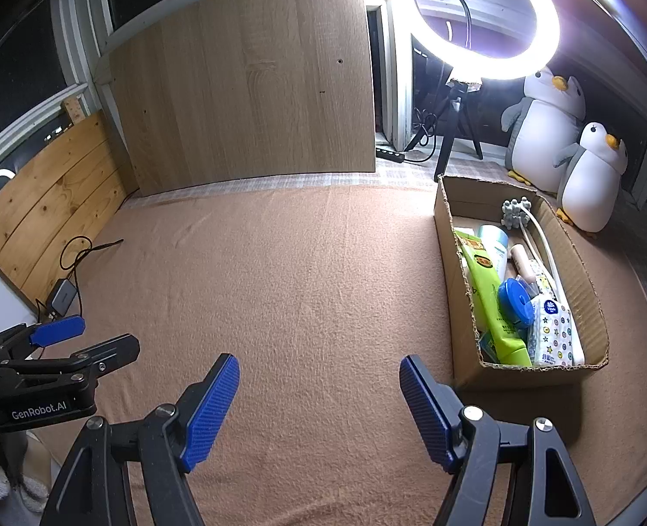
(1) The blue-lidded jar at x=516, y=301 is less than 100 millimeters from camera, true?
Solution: No
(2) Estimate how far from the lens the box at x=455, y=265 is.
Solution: About 236 millimeters
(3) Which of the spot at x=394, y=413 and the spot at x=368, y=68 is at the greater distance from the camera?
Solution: The spot at x=368, y=68
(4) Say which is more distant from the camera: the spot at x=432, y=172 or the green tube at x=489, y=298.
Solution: The spot at x=432, y=172
